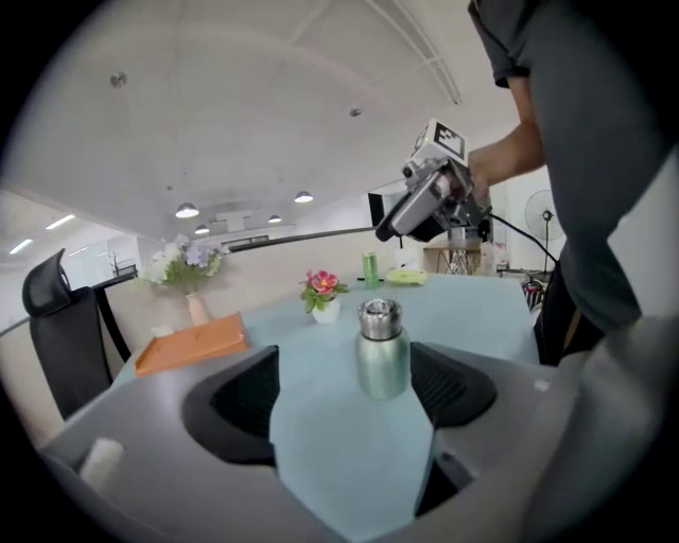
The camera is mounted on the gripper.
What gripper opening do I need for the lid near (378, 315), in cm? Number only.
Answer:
4.6
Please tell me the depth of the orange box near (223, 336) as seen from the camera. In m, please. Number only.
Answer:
0.258
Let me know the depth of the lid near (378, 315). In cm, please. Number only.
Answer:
16.6
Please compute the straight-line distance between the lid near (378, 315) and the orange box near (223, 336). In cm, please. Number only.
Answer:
29.9
